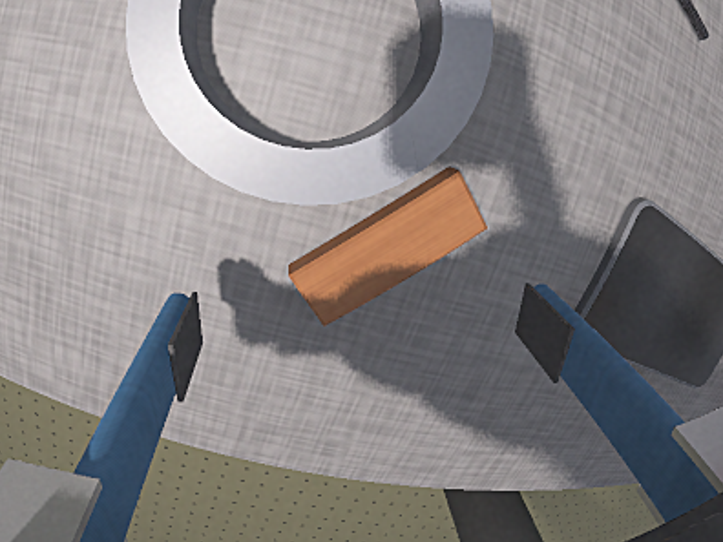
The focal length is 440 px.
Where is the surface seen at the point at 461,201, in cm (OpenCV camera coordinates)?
(3.4, -2.2, 14.4)

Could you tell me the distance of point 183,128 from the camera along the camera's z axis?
11.2 cm

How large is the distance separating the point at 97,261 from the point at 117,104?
0.061m

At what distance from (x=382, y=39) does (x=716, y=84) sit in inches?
6.88

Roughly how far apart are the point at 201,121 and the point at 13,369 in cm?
15.9

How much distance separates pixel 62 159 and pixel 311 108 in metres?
0.094

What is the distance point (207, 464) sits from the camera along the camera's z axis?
3.477ft

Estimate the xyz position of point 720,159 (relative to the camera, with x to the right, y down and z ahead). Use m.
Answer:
(0.189, -0.047, 0.171)

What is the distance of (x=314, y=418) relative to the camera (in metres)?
0.186

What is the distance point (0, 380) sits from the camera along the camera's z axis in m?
0.895

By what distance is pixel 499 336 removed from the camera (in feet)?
0.600

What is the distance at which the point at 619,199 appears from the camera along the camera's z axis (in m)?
0.168

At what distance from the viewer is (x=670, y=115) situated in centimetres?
15.8

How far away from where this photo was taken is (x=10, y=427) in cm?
96.0
